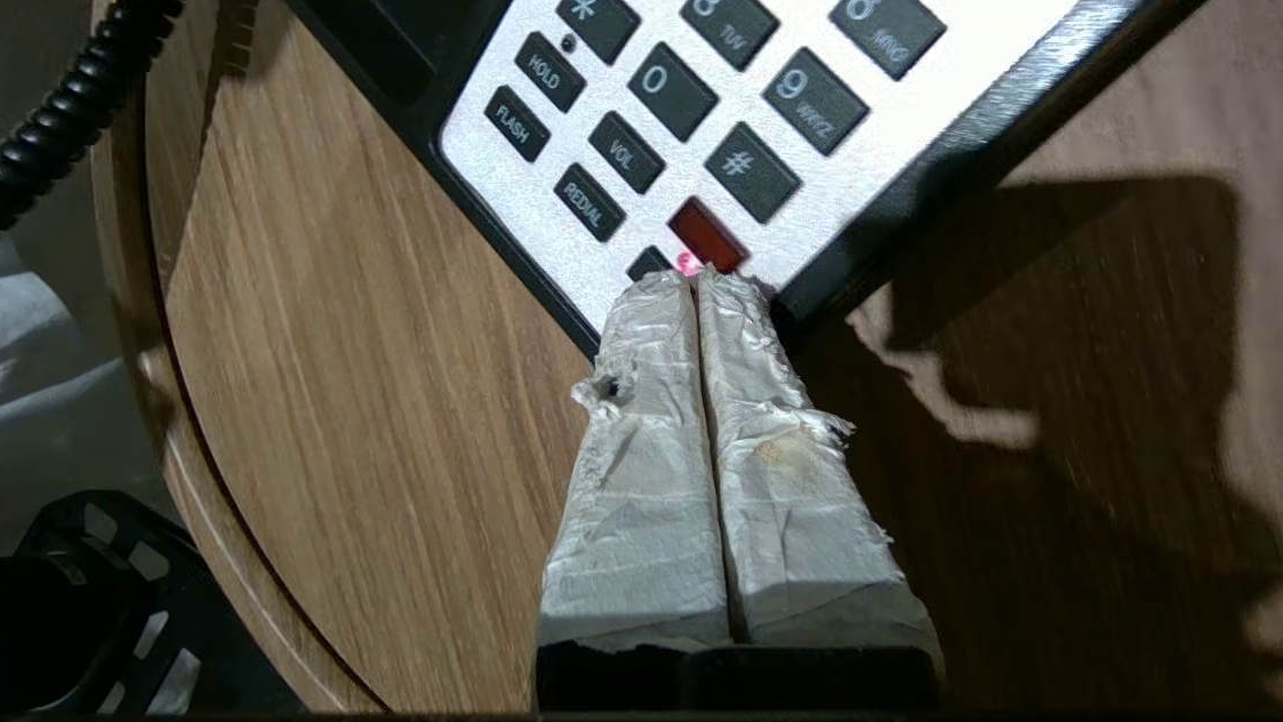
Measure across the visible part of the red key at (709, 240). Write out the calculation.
Actual size ~ 1.5 cm
Edge pixels: (679, 210), (737, 268)
Size in pixels = sqrt((737 - 679)**2 + (268 - 210)**2) = 82 px
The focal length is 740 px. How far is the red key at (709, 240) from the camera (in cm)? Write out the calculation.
Depth = focal length * actual size / size in pixels = 740 * 1.5 / 82 = 13.5 cm
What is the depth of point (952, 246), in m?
0.143
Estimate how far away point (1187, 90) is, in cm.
12.4
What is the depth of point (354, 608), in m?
0.239
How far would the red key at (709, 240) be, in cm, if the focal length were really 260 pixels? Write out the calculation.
Depth = focal length * actual size / size in pixels = 260 * 1.5 / 82 = 4.8 cm
